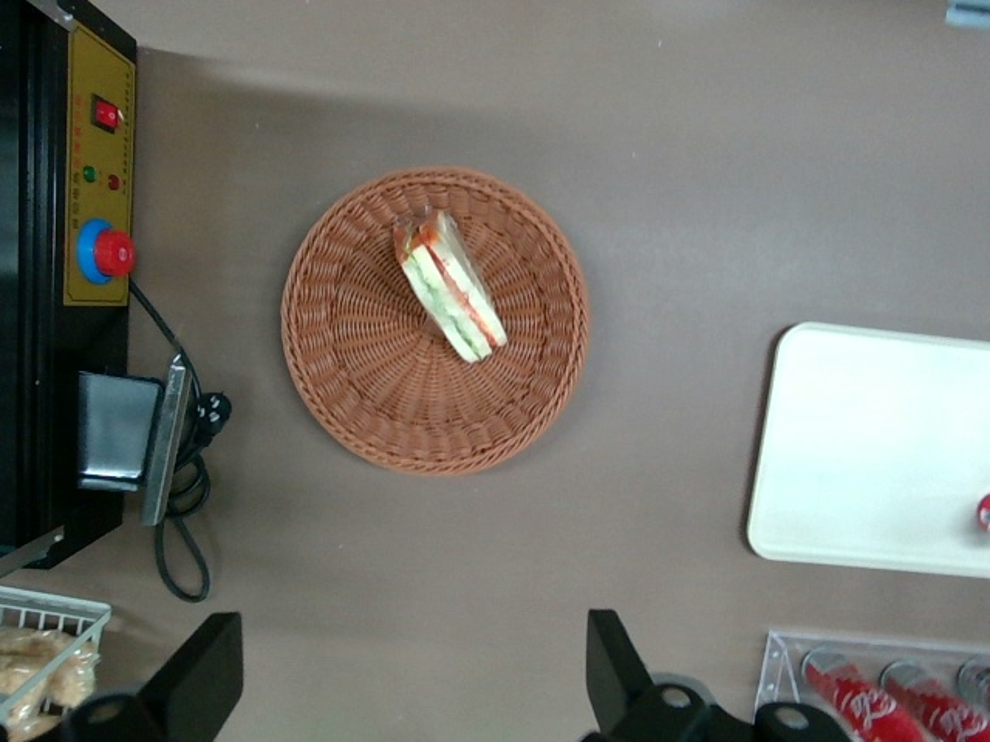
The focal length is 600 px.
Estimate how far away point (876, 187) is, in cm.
63.8
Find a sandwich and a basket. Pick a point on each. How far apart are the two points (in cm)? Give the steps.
Sandwich: pixel (449, 286), depth: about 52.4 cm
Basket: pixel (372, 387), depth: about 61.3 cm
Gap in the image plane: about 12.4 cm
Depth gap = 61.3 - 52.4 = 8.9 cm
Straight-line distance = sqrt(gap in the image plane^2 + depth gap^2) = sqrt(12.4^2 + 8.9^2) = 15.3 cm
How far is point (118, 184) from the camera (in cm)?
55.2
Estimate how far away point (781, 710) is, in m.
0.099
